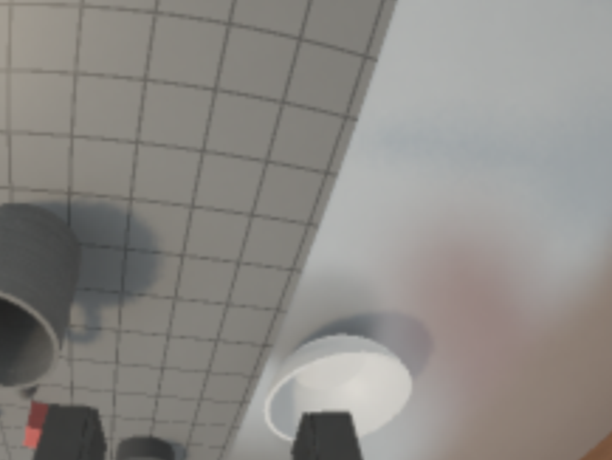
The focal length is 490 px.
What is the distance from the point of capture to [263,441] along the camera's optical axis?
41.5cm

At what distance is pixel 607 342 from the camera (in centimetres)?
43.3

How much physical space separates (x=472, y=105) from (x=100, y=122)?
0.663ft

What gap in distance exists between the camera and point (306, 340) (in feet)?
1.14

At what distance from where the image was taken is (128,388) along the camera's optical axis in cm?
33.9

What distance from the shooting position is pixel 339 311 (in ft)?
1.11

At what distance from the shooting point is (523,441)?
519 millimetres

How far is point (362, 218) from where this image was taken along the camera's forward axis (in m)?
0.30

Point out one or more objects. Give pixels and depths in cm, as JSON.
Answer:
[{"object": "bowl", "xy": [337, 385], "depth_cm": 37.4}]

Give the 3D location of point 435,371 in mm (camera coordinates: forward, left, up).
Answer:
(399, -114, -115)

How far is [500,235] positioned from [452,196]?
0.182ft

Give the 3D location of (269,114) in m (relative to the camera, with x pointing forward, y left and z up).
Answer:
(0.248, 0.017, 0.060)

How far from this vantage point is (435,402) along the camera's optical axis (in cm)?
42.7
